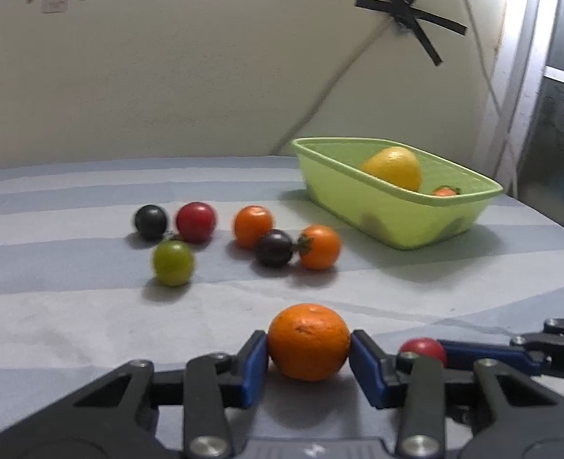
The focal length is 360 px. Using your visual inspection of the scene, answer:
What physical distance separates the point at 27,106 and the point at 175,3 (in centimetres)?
22.9

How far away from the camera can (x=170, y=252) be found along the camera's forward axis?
197 millimetres

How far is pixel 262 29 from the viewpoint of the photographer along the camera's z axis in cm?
42.8

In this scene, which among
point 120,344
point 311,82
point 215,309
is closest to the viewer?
point 120,344

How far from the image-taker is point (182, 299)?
7.65 inches

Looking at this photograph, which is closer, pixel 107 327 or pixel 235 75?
pixel 107 327

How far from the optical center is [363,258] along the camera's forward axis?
258 mm

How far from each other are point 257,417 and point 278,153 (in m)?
0.434

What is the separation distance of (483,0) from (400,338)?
652 millimetres

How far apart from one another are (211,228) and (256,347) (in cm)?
13.6

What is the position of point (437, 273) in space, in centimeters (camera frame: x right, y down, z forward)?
(11.7, 3.2, 25.1)

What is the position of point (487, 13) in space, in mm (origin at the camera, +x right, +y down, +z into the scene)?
(371, -419, 506)

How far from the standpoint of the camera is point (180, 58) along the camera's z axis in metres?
0.413

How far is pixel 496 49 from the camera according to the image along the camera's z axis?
1.806ft

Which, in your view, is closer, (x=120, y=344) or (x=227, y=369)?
(x=227, y=369)

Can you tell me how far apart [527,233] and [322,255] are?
0.958ft

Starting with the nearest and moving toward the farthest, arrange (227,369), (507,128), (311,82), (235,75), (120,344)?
1. (227,369)
2. (120,344)
3. (235,75)
4. (311,82)
5. (507,128)

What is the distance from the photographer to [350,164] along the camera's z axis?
1.309ft

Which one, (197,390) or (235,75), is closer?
(197,390)

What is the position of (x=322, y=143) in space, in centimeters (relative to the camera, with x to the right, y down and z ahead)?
(4.2, -9.1, 37.2)

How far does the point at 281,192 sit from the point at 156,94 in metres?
0.225

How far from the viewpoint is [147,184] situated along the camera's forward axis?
348mm

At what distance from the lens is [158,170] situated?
397 mm
